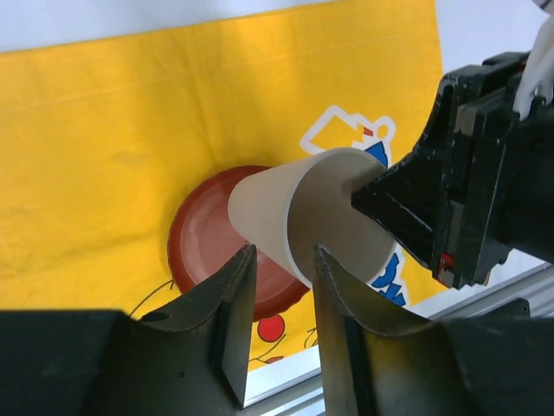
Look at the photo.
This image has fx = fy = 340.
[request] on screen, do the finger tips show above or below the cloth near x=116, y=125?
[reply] Below.
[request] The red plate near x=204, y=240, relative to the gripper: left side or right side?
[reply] left
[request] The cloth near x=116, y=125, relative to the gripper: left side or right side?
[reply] left
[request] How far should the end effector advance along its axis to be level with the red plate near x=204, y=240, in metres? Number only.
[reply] 0.126
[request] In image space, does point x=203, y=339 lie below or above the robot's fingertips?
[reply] Below.
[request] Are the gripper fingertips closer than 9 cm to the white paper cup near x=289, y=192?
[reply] Yes.
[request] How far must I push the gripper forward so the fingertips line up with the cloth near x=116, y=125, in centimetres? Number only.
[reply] 18.5
